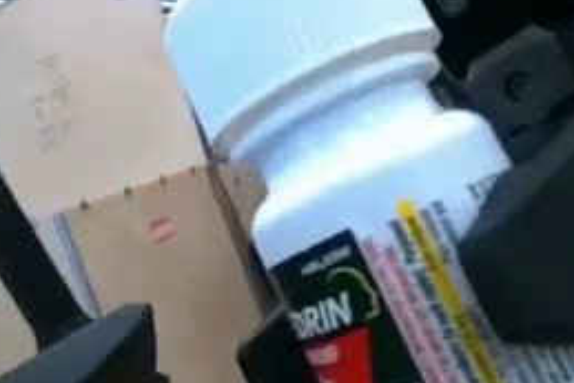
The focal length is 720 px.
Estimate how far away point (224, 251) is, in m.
2.94
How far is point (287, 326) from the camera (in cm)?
10.5
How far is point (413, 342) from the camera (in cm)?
8.6
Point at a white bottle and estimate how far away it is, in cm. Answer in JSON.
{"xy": [300, 34], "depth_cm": 9.4}
